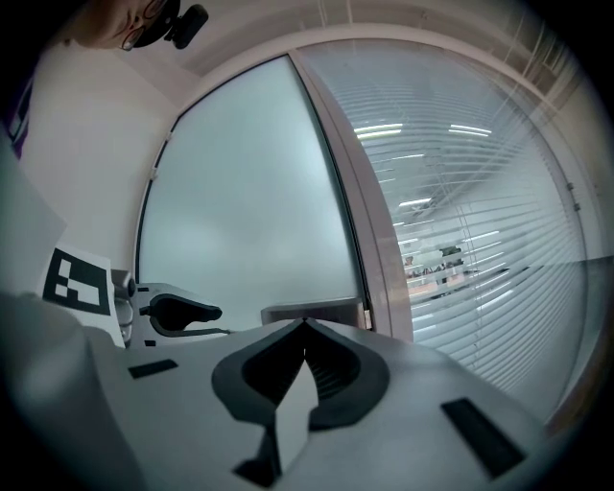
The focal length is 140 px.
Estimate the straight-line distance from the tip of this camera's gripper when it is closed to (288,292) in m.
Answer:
0.14

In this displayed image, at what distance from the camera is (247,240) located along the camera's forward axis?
281mm

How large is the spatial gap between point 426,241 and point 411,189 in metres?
0.09

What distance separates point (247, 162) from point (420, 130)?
41.4 cm

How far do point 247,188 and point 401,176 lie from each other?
1.034ft

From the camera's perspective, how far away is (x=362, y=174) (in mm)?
219

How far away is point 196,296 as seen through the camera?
0.543 ft

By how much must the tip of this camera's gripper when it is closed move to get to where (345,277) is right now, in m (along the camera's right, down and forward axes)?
(0.069, -0.003, 0.117)

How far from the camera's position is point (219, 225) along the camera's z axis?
0.31m

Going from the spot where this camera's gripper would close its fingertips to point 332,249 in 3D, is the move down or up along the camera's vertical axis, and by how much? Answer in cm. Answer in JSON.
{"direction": "up", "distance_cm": 4.7}

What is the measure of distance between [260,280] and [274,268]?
3.7 centimetres

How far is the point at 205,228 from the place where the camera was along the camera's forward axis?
0.32 m

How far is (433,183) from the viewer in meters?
0.20

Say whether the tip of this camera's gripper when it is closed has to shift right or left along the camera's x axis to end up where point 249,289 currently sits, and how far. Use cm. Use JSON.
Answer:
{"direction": "left", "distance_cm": 10.3}

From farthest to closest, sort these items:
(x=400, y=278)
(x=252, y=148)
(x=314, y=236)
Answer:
1. (x=252, y=148)
2. (x=314, y=236)
3. (x=400, y=278)

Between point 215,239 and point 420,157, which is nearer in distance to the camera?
point 420,157

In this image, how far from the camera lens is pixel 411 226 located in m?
0.20

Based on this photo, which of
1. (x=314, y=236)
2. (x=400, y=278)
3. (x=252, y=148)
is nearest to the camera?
(x=400, y=278)

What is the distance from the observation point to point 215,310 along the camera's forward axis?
0.556 feet

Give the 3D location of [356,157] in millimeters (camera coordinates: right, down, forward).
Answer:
(88, -157, 226)

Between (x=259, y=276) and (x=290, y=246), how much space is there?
82 mm

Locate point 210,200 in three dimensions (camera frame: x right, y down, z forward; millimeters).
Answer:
(-252, -119, 330)

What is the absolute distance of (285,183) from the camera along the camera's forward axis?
0.920ft

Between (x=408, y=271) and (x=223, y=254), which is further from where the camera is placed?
(x=223, y=254)

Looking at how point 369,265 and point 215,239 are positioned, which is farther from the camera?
point 215,239

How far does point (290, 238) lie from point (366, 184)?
16.0cm

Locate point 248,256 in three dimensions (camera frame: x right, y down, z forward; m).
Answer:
(-0.115, 0.021, 0.275)
